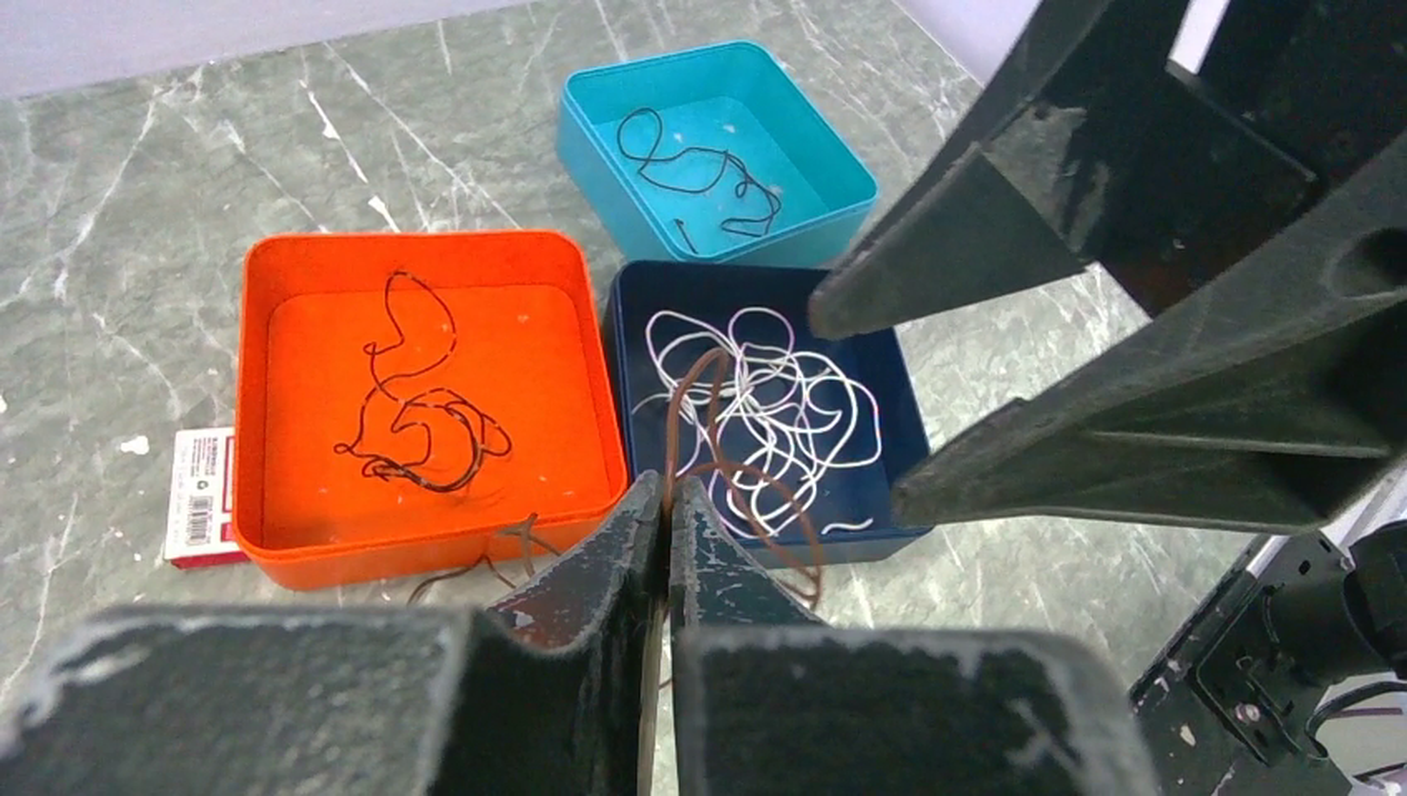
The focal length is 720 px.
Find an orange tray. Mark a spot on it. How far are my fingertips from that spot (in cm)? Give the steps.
Where the fingertips would meet: at (672, 486), depth ≈ 14.9 cm
Orange tray: at (334, 526), depth ≈ 37.8 cm
Ahead = object depth - fingertip depth = 37.8 - 14.9 = 22.9 cm
Right of the fingertips ≈ -18.9 cm
Down from the fingertips ≈ 4.8 cm
Straight-line distance = sqrt(ahead^2 + right^2 + down^2) = sqrt(22.9^2 + (-18.9)^2 + 4.8^2) = 30.1 cm
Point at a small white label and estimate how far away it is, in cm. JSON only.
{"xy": [203, 465], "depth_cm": 36.3}
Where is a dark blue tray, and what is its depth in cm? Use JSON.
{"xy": [705, 291], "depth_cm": 46.9}
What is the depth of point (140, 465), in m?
0.37
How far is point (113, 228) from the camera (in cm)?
42.9
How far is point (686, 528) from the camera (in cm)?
11.0
